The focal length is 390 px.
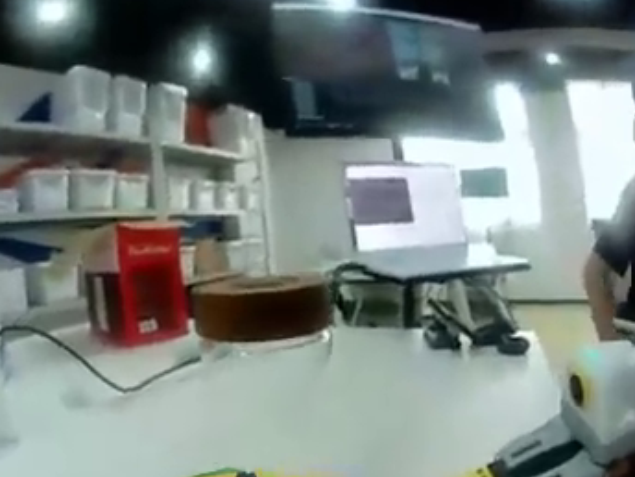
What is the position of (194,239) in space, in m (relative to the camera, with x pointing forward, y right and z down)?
(2.941, -0.942, -0.005)

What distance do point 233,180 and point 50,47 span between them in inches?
77.62

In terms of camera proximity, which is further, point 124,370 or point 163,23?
point 163,23

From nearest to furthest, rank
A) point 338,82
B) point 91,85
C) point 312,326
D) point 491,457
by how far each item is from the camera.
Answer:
point 312,326
point 491,457
point 338,82
point 91,85

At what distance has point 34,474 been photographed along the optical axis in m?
0.242

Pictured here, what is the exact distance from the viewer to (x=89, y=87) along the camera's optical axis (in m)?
1.949

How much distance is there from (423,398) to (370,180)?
0.614m

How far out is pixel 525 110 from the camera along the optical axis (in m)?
3.805

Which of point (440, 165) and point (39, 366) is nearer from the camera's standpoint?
point (39, 366)

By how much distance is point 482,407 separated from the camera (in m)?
0.397

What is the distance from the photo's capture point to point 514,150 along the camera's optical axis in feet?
12.663

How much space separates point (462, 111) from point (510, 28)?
3.544 m

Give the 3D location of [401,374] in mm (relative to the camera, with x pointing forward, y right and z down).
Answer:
(532, 126, 187)

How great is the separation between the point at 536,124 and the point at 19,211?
4674 mm

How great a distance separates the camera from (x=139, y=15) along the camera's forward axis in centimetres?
243.9

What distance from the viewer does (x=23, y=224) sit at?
1.657 meters

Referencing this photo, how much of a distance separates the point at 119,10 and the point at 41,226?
1.694 metres

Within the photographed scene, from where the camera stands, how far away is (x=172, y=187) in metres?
2.686

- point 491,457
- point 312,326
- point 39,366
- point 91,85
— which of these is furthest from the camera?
point 91,85

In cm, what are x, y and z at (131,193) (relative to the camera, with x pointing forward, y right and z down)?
(227.0, -114.1, -31.8)

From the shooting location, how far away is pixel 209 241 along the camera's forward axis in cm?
280.7

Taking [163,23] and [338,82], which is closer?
[338,82]

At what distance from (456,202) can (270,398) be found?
0.921m
